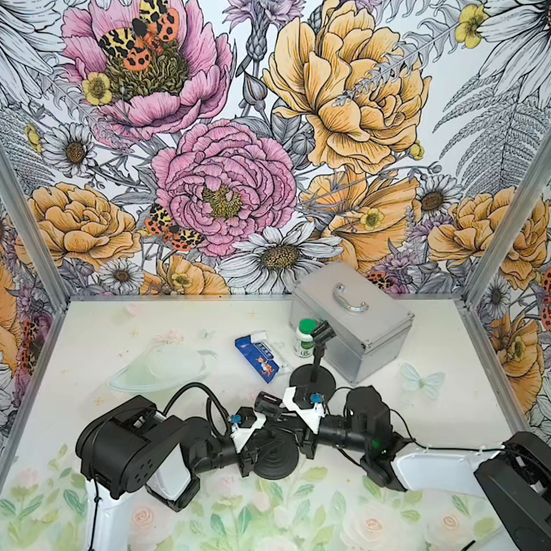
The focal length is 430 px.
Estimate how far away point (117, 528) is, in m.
0.602
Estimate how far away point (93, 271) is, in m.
1.210
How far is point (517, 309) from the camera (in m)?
1.067
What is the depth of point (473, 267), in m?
1.205
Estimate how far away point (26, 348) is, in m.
1.096
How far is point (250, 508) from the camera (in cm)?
86.3
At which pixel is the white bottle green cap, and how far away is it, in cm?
(303, 346), 107.2 cm
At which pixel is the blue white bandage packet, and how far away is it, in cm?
(255, 347), 107.9 cm
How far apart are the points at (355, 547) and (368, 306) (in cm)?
50.6
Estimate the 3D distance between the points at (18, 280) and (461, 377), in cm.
111.6
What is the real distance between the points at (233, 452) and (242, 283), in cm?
56.6
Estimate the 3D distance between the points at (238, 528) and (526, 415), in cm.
74.6
